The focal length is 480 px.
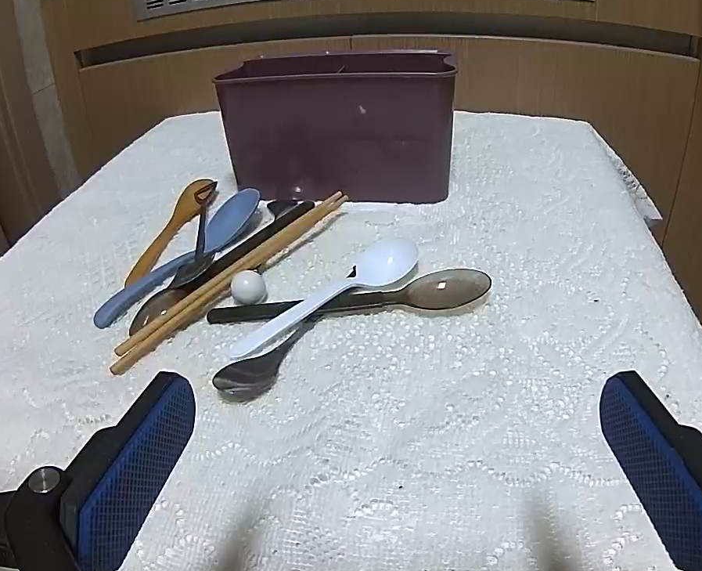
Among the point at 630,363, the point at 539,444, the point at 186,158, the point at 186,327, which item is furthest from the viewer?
the point at 186,158

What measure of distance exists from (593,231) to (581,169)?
0.363ft

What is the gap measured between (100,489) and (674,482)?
105 millimetres

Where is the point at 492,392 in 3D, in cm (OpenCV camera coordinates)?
(6.6, 5.2, 22.0)

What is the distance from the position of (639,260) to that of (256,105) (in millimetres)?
300

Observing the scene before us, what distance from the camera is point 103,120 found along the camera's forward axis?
65.3 cm

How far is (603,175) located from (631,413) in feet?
1.186

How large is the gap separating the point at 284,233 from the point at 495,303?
0.150 meters

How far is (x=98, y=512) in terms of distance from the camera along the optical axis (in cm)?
7.1

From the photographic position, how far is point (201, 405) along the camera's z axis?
22.9 centimetres

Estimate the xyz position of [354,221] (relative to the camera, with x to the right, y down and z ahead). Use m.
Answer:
(0.002, -0.048, 0.357)

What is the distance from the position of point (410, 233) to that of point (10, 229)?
0.696 meters

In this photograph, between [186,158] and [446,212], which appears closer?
[446,212]

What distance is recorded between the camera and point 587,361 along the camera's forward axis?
8.88 inches

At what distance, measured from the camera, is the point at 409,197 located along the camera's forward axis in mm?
367

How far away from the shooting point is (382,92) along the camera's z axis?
0.317 metres

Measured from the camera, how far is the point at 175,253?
0.341 m

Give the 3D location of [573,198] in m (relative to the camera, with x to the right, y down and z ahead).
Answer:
(0.181, -0.068, 0.358)

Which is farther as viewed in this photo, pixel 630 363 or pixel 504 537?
pixel 630 363

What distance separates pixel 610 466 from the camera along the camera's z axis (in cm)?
17.5

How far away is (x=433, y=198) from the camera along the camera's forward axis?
36.5cm

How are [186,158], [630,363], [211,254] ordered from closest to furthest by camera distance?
[630,363]
[211,254]
[186,158]
